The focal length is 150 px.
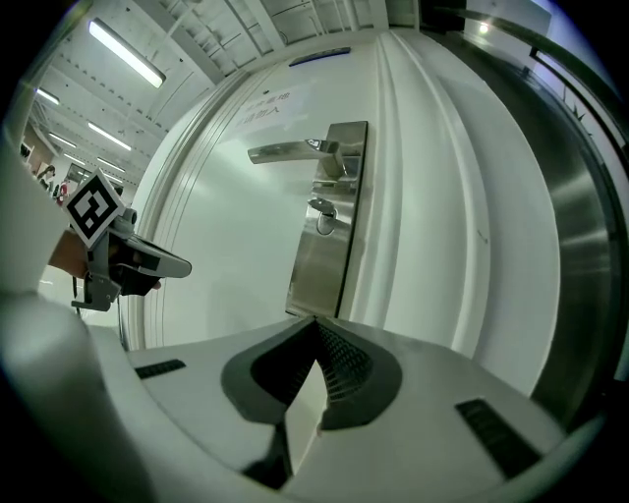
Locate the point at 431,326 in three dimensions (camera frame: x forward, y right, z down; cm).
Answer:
(10.2, 10.1, 6.9)

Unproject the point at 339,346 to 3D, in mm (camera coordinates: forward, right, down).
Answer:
(78, 13, 58)

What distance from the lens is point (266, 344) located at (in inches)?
2.67

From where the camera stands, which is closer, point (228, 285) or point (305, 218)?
point (305, 218)

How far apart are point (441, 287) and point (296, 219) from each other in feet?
0.646

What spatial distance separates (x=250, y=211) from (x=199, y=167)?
0.384m

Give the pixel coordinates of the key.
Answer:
[322,205]

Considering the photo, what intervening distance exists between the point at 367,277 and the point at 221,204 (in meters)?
0.327

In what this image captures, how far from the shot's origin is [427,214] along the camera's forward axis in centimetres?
12.6

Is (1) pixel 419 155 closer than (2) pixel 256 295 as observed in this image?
Yes

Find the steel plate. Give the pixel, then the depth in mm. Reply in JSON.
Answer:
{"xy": [325, 270], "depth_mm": 181}

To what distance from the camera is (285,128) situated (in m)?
0.284

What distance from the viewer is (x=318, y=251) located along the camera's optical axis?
0.620 ft

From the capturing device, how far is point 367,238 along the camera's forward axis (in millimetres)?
173

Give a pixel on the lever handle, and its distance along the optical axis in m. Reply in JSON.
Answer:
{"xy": [285, 151], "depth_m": 0.168}

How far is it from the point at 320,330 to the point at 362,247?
0.111 meters

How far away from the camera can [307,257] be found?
0.193 meters

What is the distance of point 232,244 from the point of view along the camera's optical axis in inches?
10.00

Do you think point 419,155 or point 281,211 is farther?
point 281,211

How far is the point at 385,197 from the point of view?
0.515ft
